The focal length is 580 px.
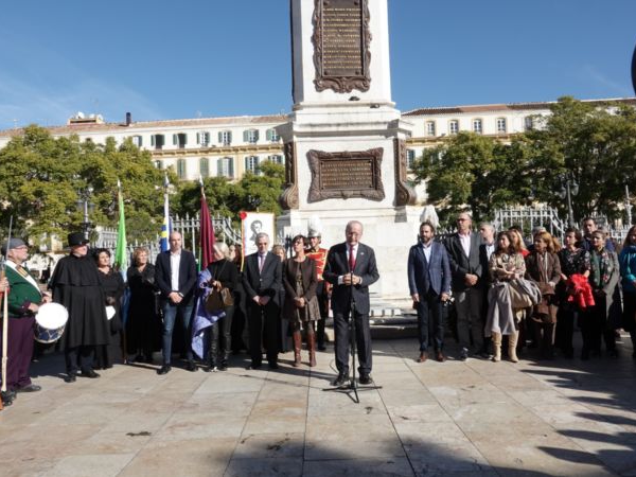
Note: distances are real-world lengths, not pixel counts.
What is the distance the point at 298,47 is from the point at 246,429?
29.1 feet

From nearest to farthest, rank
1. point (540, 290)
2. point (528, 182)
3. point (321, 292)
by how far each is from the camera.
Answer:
point (540, 290), point (321, 292), point (528, 182)

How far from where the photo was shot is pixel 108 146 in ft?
155

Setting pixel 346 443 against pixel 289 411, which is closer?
pixel 346 443

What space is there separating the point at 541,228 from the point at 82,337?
6.69m

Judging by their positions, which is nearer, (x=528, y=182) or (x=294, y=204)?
(x=294, y=204)

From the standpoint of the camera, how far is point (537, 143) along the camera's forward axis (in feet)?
129

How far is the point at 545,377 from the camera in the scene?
665cm

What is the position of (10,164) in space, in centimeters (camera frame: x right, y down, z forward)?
(-2208, -529, 4203)

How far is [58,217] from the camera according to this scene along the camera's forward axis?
136ft

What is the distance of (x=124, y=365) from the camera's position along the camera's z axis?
8.84m

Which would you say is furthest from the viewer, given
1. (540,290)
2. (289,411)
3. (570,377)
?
(540,290)

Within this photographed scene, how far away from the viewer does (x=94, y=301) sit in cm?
801

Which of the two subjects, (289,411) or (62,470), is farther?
(289,411)

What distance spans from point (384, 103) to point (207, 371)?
6685 mm

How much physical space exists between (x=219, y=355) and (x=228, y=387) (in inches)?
57.2

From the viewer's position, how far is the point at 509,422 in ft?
16.0

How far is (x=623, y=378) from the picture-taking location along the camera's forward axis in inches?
256

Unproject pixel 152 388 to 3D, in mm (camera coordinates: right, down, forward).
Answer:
(-1972, 1783, 6940)

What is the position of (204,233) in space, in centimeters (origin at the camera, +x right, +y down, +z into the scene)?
(-208, -9, 1066)

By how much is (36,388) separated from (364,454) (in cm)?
471

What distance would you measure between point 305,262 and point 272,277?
498 millimetres

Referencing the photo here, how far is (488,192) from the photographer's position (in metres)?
42.5
